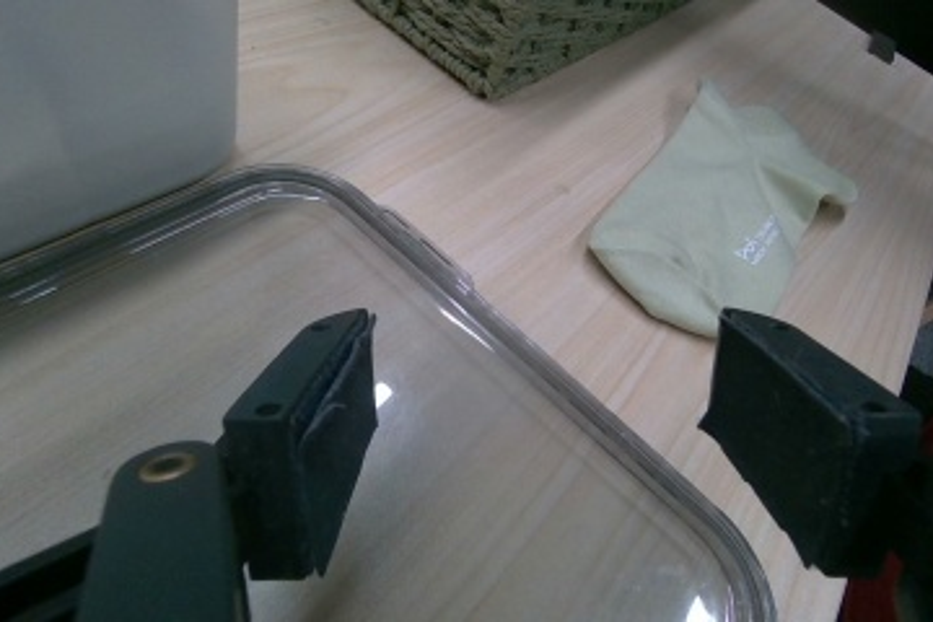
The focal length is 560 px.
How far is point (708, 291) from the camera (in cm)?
21.3
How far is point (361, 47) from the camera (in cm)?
23.8
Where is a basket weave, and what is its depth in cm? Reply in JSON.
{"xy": [504, 42], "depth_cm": 21.9}
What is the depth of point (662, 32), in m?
0.332
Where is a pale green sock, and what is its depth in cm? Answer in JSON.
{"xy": [698, 234], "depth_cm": 23.1}
